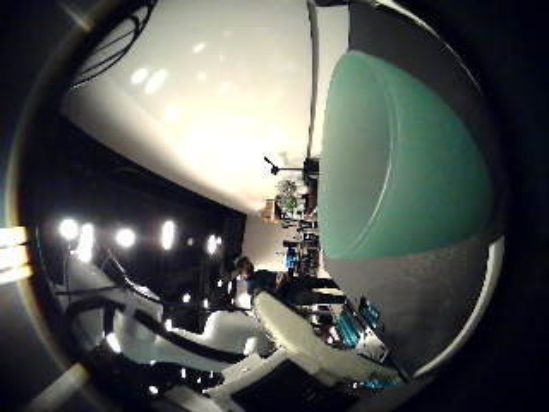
the point at (297, 143) compared to the point at (352, 282), nearer: the point at (352, 282)
the point at (218, 136) compared to the point at (174, 181), nearer: the point at (218, 136)
the point at (241, 162) compared to the point at (321, 117), nearer: the point at (321, 117)
the point at (301, 122) depth from viewpoint: 0.871 m
the point at (241, 162) to the point at (321, 117) dist: 1.068 m
Euclidean the point at (301, 122)–the point at (174, 181): 2.787 m
